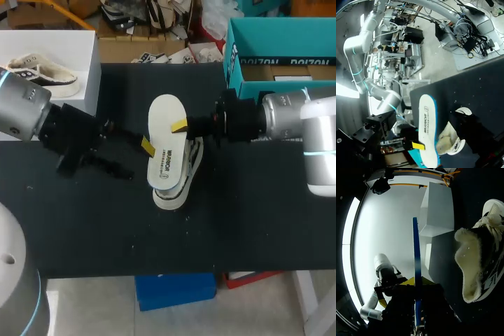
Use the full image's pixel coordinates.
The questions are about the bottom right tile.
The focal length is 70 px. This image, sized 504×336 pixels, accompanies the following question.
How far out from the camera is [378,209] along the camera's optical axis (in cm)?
134.0

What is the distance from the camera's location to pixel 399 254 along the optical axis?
5.068 ft

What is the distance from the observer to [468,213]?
0.210 meters

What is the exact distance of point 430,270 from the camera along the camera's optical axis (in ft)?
2.200

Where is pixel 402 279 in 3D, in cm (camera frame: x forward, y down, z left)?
(27.2, 10.9, 7.1)

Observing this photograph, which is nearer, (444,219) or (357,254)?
(444,219)

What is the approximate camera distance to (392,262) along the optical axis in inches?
60.89

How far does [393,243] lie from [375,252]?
1.593 feet

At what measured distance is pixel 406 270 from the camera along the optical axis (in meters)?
1.609

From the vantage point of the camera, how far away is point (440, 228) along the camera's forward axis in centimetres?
32.6

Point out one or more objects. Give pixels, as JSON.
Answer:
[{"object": "insole", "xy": [416, 266]}, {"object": "fleece-lined shoe", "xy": [485, 255]}]

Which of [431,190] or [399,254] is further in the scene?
[399,254]

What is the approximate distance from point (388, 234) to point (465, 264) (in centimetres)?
157.6

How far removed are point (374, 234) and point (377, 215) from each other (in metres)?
0.450

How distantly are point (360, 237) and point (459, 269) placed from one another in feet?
6.604

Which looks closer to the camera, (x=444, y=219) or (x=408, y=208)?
(x=444, y=219)

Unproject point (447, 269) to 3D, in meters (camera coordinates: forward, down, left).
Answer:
(0.364, 0.095, -0.145)

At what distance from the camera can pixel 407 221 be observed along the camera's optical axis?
145.6cm
